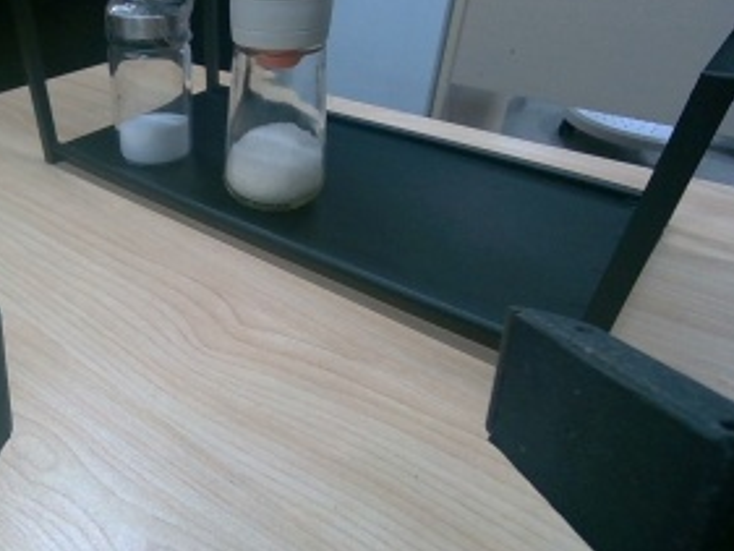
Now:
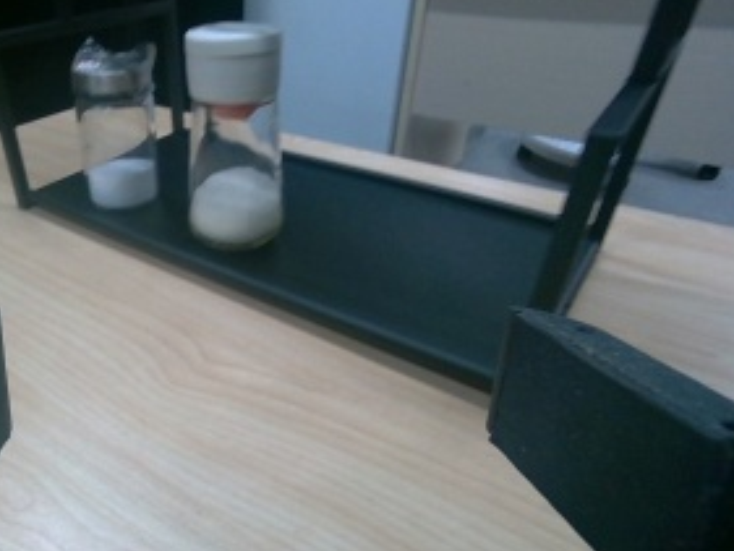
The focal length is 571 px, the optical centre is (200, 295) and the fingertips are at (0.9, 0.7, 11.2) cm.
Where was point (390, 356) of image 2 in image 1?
[437, 327]
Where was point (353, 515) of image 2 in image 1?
[398, 492]
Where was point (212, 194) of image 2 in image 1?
[250, 151]
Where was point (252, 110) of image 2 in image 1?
[298, 59]
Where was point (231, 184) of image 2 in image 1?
[270, 140]
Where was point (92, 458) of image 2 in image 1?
[119, 419]
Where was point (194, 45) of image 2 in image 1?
out of view
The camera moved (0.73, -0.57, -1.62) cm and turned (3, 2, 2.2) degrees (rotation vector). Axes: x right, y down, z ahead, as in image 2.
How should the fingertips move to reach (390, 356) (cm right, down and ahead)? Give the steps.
Match in image 1: (437, 327)
Lens distortion: small
Without the rotation = (437, 327) rotated by (-3, -2, -2.2) degrees = (416, 348)
Parallax in x = 416 − 390 = 26 px
Pixels from centre = 416 − 200 = 216 px
Depth = (focal length × move right − pixels from centre × move ahead) ÷ parallax = (571 × 0.73 − 216 × (-1.62)) ÷ 26 = (416.83 − (-349.92)) ÷ 26 = 766.75 ÷ 26 = 29.5 cm
Right of the camera = (x − centre x) × depth ÷ focal length = (390 − 200) × 29.5 ÷ 571 = 9.8 cm
Down from the camera = (y − centre y) × depth ÷ focal length = (356 − 295) × 29.5 ÷ 571 = 3.2 cm
From the fingertips = (right, down, depth) − fingertips = (9.8, 3.2, 29.5) − (0.9, 0.7, 11.2) = (8.9, 2.5, 18.3) cm
Between the fingers? no
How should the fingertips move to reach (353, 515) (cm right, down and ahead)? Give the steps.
Match in image 1: (398, 492)
Lens distortion: small
Without the rotation = (398, 492) rotated by (-3, -2, -2.2) degrees = (388, 516)
Parallax in x = 388 − 353 = 35 px
Pixels from centre = 388 − 200 = 188 px
Depth = (focal length × move right − pixels from centre × move ahead) ÷ parallax = (571 × 0.73 − 188 × (-1.62)) ÷ 35 = (416.83 − (-304.56)) ÷ 35 = 721.39 ÷ 35 = 20.6 cm
Right of the camera = (x − centre x) × depth ÷ focal length = (353 − 200) × 20.6 ÷ 571 = 5.5 cm
Down from the camera = (y − centre y) × depth ÷ focal length = (515 − 295) × 20.6 ÷ 571 = 7.9 cm
From the fingertips = (right, down, depth) − fingertips = (5.5, 7.9, 20.6) − (0.9, 0.7, 11.2) = (4.6, 7.2, 9.4) cm
Between the fingers? no
